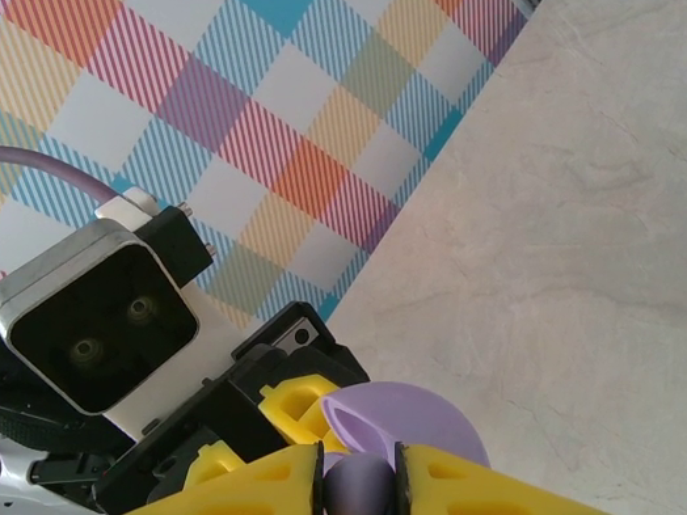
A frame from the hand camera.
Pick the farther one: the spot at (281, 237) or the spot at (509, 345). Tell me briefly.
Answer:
The more distant is the spot at (281, 237).
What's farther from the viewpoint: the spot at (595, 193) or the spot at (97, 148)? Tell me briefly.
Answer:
The farther one is the spot at (97, 148).
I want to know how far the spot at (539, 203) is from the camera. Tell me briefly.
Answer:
21.4 inches from the camera.
